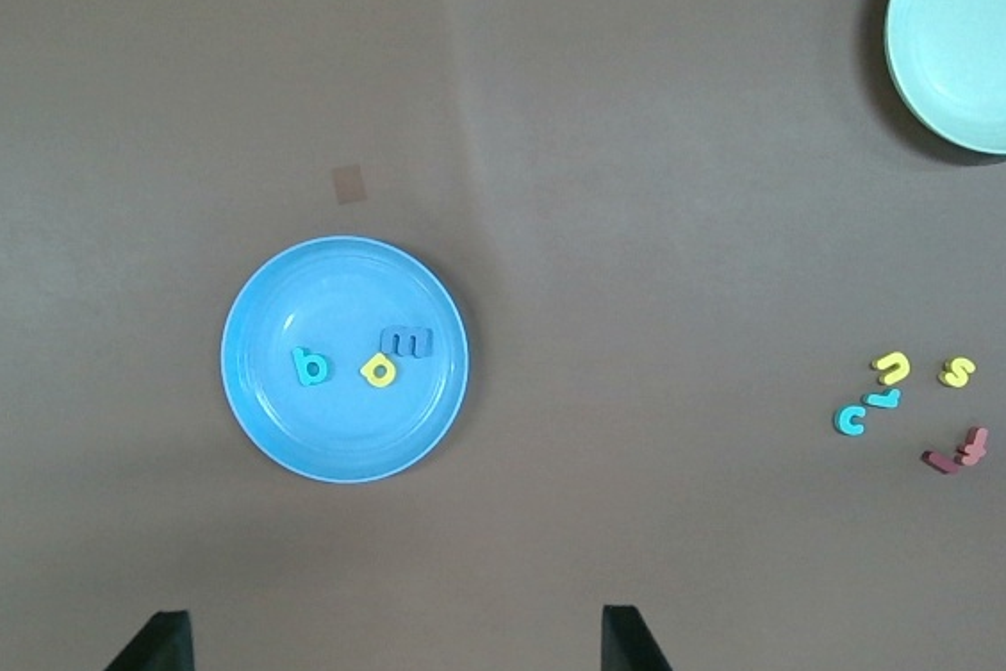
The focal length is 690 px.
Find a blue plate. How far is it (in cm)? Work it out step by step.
Location: (338, 413)
Edge pixels: (222, 360), (468, 360)
Size in pixels = 468 - 222 = 246 px
Physical size ≈ 19.8 cm
Distance from the camera = focal length * physical size / size in pixels = 690 * 19.8 / 246 = 55.5 cm
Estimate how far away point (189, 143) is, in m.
0.56
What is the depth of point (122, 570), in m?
0.59
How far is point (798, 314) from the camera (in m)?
0.57
